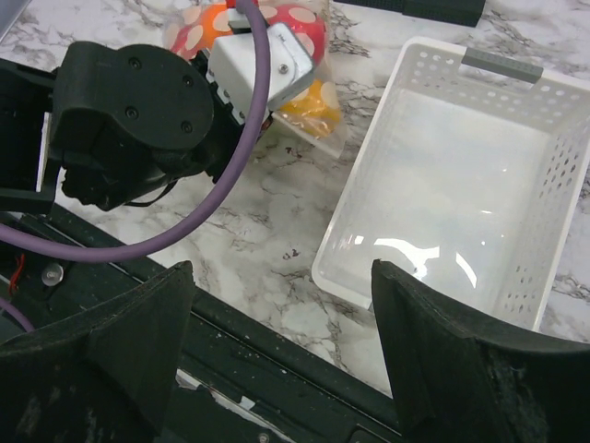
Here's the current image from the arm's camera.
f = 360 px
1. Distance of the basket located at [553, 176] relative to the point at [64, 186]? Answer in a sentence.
They're about 459 millimetres apart.
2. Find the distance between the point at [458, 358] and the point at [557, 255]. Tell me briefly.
Close to 331 millimetres.
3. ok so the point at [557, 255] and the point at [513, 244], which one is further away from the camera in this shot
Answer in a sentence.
The point at [513, 244] is deeper.
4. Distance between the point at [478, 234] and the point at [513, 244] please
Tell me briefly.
Roughly 38 millimetres.
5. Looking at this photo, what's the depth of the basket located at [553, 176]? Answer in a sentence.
Its depth is about 389 millimetres.
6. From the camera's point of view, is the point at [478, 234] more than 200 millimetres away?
Yes.
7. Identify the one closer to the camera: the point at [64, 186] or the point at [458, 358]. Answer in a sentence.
It's the point at [458, 358].
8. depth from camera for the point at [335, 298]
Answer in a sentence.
Its depth is about 427 millimetres.
